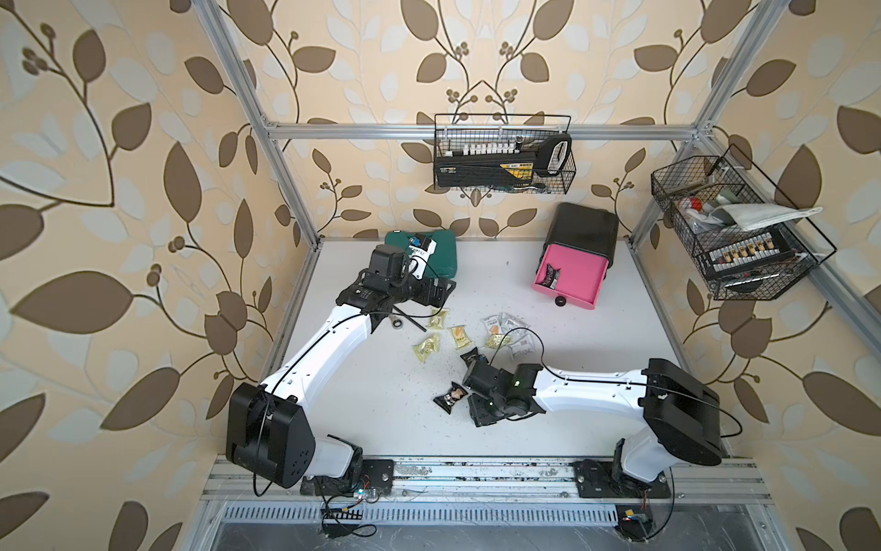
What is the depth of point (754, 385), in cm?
78.3
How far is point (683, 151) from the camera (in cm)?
96.8
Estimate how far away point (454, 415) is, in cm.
84.6
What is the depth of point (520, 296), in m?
1.071
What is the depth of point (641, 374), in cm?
48.1
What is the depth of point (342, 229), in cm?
123.6
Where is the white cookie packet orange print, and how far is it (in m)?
(493, 323), 0.993 m
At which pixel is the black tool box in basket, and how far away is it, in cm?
(475, 165), 83.4 cm
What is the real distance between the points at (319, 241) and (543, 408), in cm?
101.0
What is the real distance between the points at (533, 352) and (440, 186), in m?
0.524
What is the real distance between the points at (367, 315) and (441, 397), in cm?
39.9
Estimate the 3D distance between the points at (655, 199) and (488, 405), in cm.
69.4
